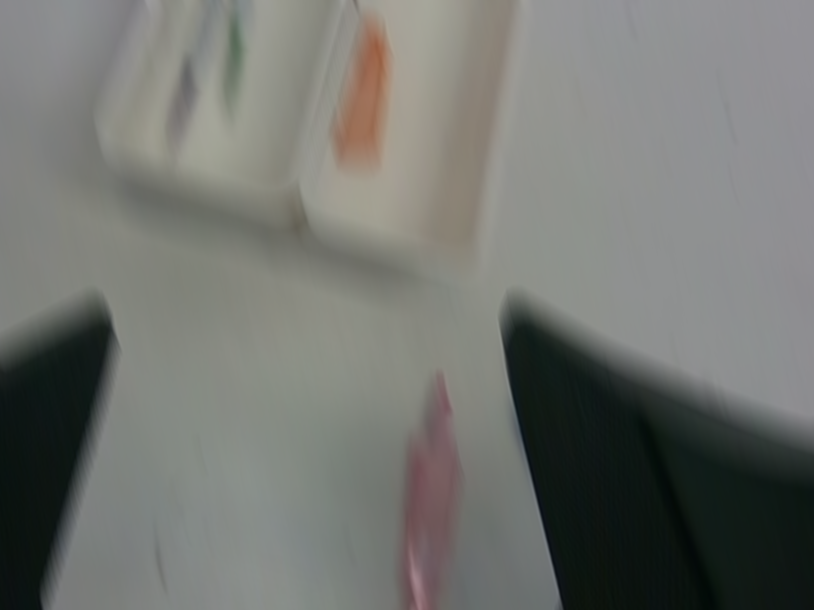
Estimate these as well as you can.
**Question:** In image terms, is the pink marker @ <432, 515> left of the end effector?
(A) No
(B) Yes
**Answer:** A

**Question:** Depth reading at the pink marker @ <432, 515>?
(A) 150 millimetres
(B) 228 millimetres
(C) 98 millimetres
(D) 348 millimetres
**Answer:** D

